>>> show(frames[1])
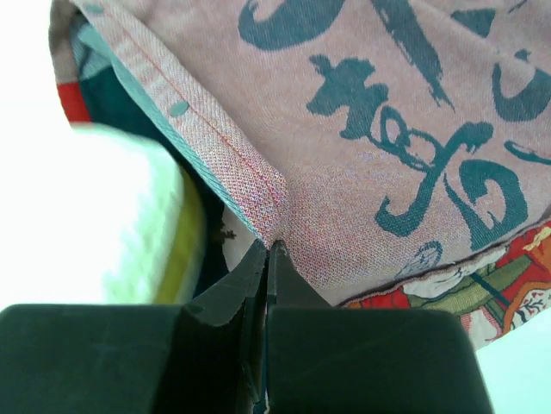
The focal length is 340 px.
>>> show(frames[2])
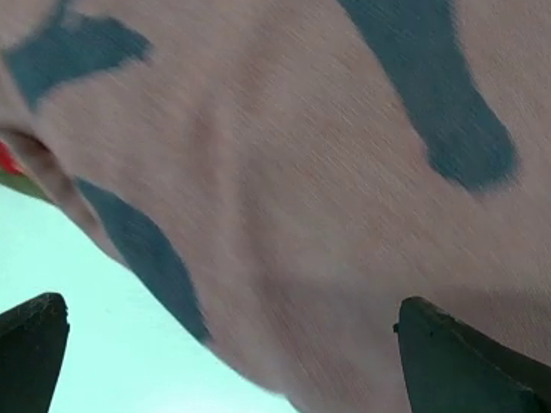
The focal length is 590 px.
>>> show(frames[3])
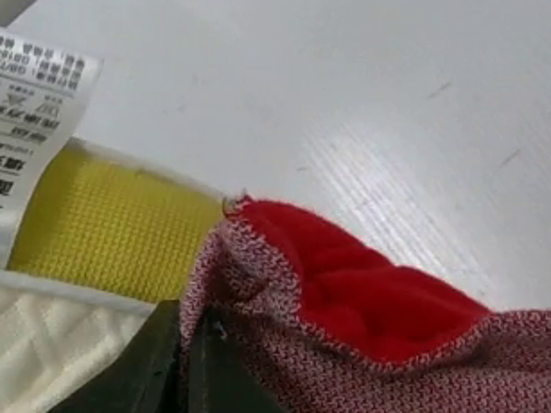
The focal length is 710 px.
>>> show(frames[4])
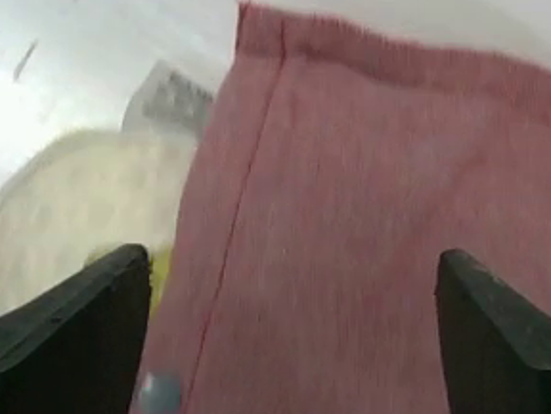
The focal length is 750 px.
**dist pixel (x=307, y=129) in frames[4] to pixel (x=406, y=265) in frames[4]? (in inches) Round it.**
2

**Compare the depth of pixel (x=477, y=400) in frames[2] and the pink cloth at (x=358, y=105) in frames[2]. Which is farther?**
pink cloth at (x=358, y=105) in frames[2]

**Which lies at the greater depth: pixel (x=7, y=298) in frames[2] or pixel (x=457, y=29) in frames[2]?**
pixel (x=7, y=298) in frames[2]

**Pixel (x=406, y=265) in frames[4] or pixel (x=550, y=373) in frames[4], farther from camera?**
pixel (x=406, y=265) in frames[4]

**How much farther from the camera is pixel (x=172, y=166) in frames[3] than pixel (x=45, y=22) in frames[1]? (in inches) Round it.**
8

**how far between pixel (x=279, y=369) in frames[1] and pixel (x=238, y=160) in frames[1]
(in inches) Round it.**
5

